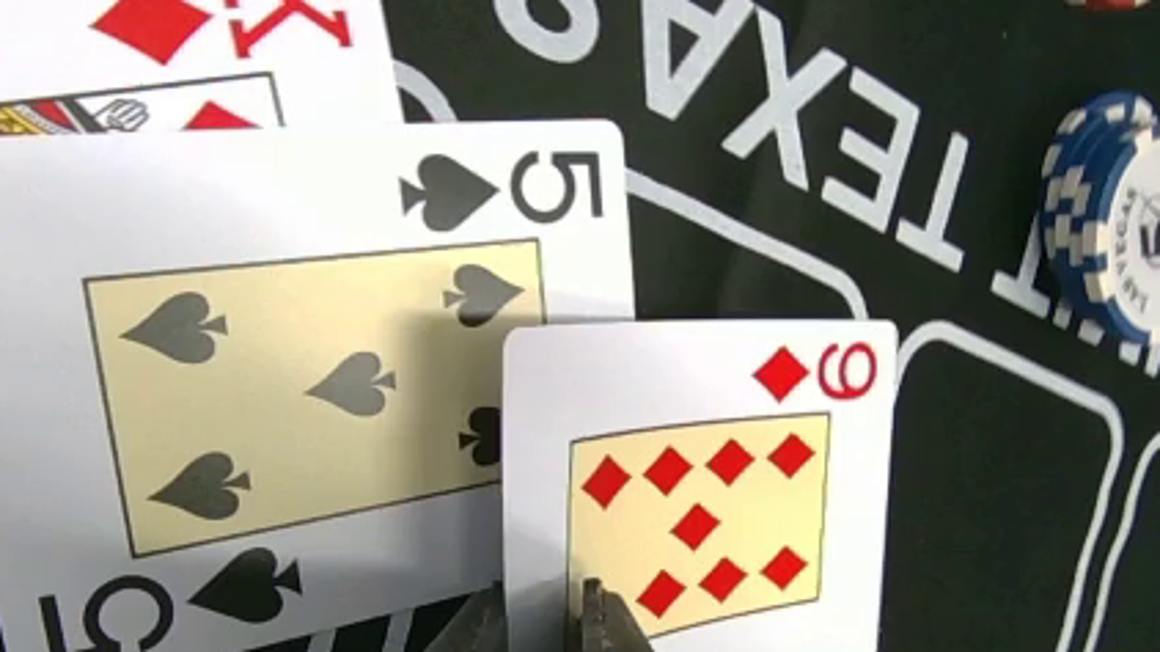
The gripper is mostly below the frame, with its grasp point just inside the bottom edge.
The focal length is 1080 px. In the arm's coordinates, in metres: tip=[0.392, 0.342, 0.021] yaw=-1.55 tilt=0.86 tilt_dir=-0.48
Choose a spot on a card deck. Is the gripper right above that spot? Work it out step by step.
Card deck: at (699, 466)
Spot straight below the gripper: (536, 618)
Error right in the picture ≈ 0.026 m
Error up in the picture ≈ 0.019 m
Picture right, in the arm's axes = (cos(yaw), sin(yaw)) = (cos(-1.55), sin(-1.55)) = (0.021, -1.000)
Picture up, in the arm's axes = (-sin(yaw), cos(yaw)) = (1.000, 0.021)
Move = error right · picture right + error up · picture up = 0.026 · (0.021, -1.000) + 0.019 · (1.000, 0.021) = (0.020, -0.026) m
Goal = tip + move = (0.392, 0.342) + (0.020, -0.026) = (0.412, 0.316) m
Distance to move = √(0.020² + (-0.026)²) = 0.033 m
Lined up (within 0.02 m)? 0.033 ≥ 0.02, so no
